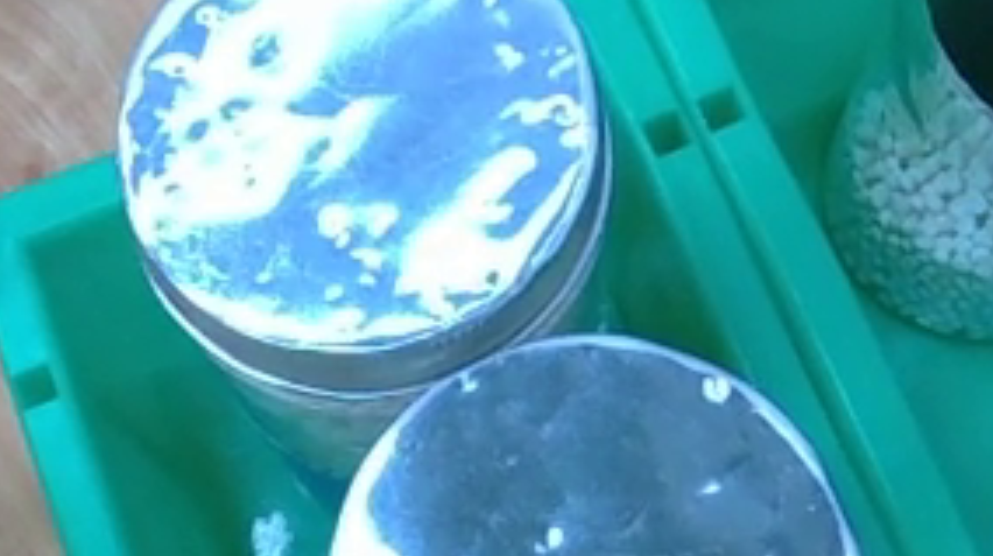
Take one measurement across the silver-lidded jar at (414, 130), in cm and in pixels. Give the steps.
Physical size ≈ 5.6 cm
Edges: (160, 292), (579, 26)
Size in the image = √((579 - 160)² + (292 - 26)²) = 496 px
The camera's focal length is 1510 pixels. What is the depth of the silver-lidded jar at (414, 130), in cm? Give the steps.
Depth = focal length · physical size / size in the image = 1510 · 5.6 / 496 = 17.0 cm
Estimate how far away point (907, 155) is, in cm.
26.4
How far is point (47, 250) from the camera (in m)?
0.25
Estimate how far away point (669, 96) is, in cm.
25.0
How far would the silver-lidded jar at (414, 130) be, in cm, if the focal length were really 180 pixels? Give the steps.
Depth = focal length · physical size / size in the image = 180 · 5.6 / 496 = 2.0 cm
